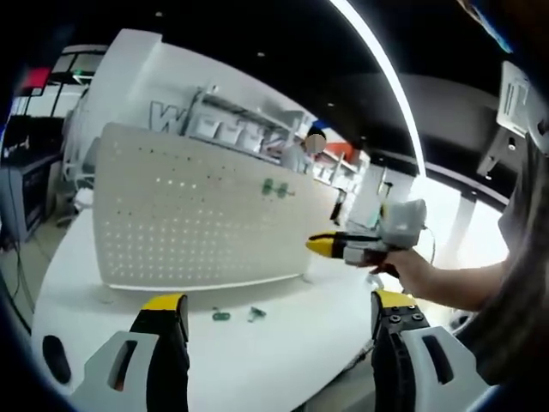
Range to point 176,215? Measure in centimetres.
About 34.0 centimetres.
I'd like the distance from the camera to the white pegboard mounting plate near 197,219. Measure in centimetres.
About 37.3 centimetres.
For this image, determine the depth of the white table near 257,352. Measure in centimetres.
About 30.4 centimetres.
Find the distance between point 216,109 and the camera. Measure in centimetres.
About 236.1 centimetres.
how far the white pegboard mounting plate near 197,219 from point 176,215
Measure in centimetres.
About 5.0 centimetres.
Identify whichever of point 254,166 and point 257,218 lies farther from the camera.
Point 257,218.
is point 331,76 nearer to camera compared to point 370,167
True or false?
True.
